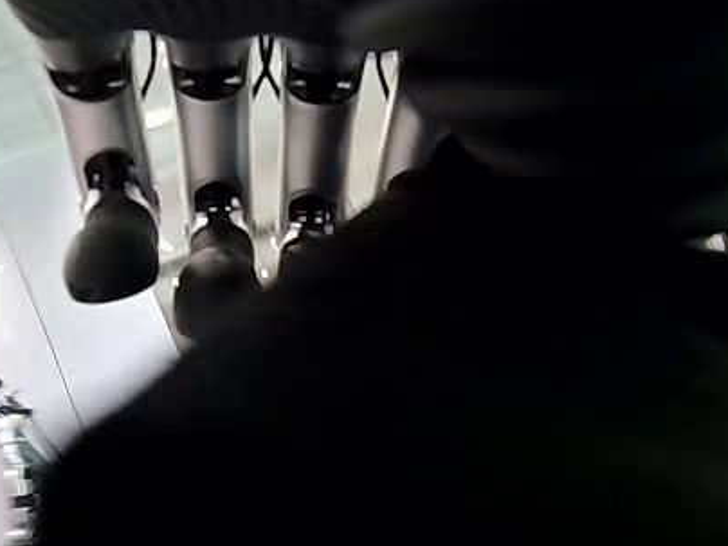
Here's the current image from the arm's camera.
depth at pixel (107, 157): 13 cm
depth of pixel (339, 190): 15 cm
pixel (404, 204) distance from viewpoint: 8 cm
pixel (662, 473) observed depth: 6 cm
